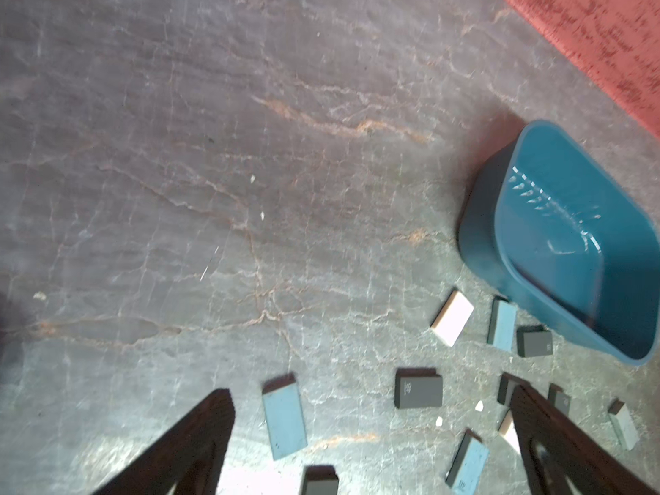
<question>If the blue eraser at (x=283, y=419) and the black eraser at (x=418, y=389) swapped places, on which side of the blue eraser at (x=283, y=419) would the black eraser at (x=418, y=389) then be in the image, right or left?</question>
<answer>Left</answer>
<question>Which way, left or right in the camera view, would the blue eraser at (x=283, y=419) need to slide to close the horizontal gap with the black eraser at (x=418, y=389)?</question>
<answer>Right</answer>
